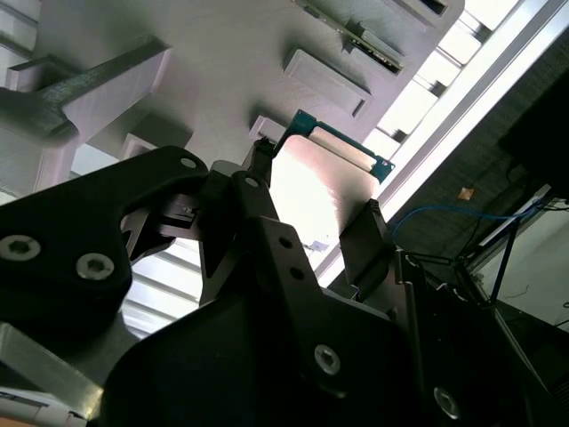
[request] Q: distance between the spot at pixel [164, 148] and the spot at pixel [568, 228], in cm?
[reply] 143.1
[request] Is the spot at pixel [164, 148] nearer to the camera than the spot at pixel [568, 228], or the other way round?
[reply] spot at pixel [164, 148]
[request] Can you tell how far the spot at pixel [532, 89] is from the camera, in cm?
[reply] 103.9
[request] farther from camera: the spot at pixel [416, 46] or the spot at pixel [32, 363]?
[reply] spot at pixel [416, 46]
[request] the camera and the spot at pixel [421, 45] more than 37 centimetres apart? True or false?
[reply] false
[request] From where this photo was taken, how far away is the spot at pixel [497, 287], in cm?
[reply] 106.5
